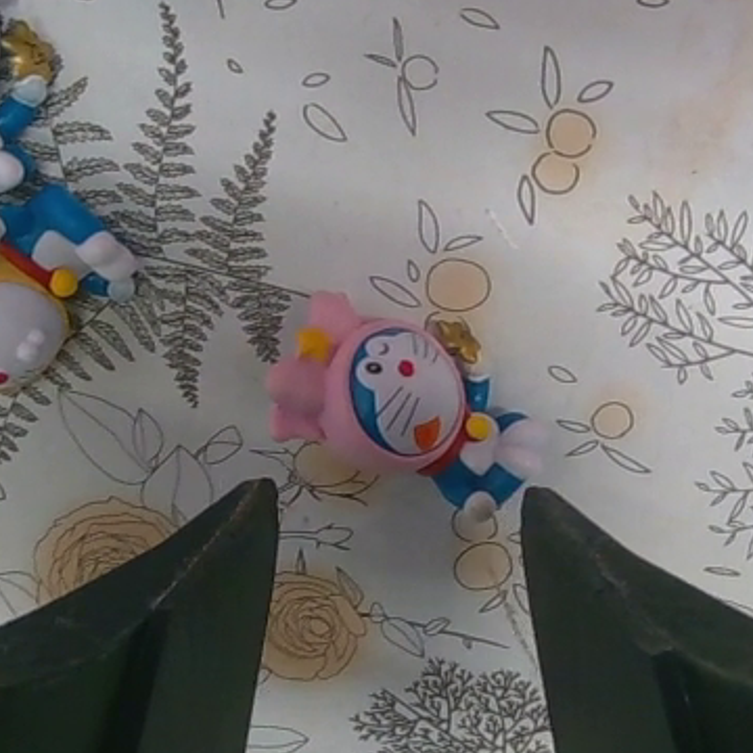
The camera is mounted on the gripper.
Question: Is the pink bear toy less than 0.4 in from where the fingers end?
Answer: no

